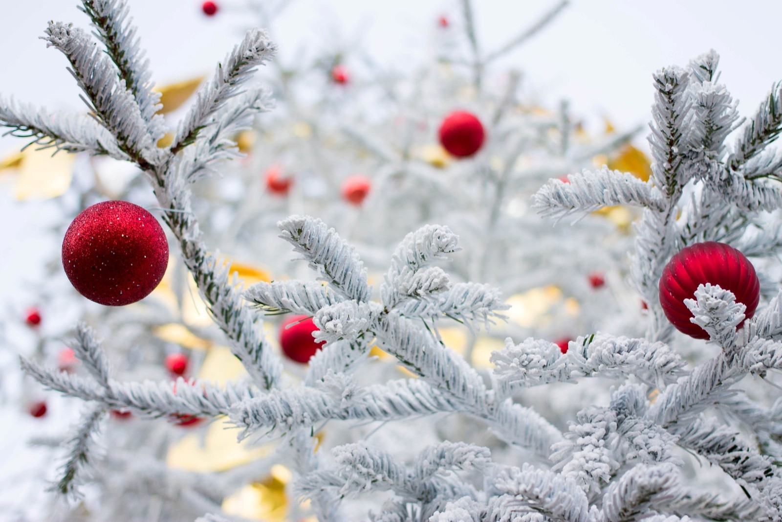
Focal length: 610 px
Question: Any idea how wide the red bauble at 115,253 is?
Answer: I'd say 0.070 m.

